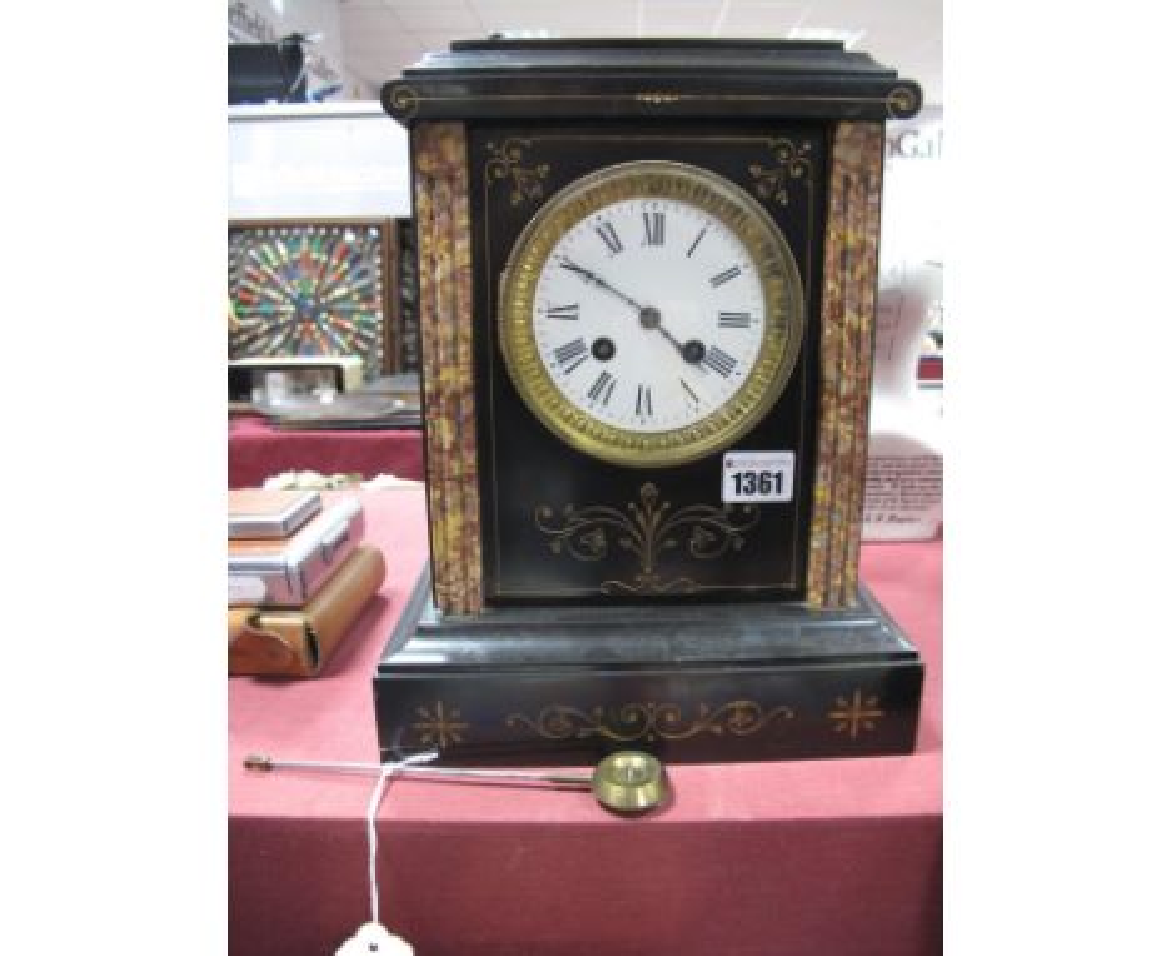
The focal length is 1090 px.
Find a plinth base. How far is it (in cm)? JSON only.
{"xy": [649, 681], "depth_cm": 47.4}
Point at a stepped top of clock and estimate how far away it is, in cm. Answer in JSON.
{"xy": [649, 83], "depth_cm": 45.3}
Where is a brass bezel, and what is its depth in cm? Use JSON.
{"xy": [774, 314], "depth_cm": 48.5}
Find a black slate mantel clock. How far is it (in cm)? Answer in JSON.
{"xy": [646, 401], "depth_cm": 49.1}
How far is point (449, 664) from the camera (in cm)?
46.9
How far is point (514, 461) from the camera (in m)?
0.50
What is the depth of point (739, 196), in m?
0.47
